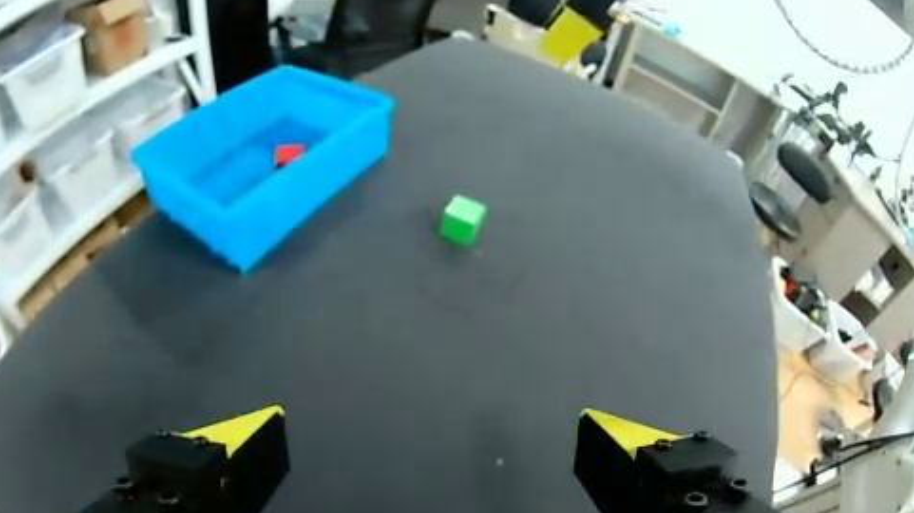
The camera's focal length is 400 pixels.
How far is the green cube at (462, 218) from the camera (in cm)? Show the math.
Real size ≈ 4.3 cm
Edges: (454, 243), (470, 198)
Size in pixels = √((470 - 454)² + (243 - 198)²) = 48 px
Distance from the camera = focal length × real size / size in pixels = 400 × 4.3 / 48 = 35.8 cm
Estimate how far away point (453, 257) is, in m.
0.355
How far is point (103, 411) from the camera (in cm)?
20.7
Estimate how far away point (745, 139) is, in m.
2.065
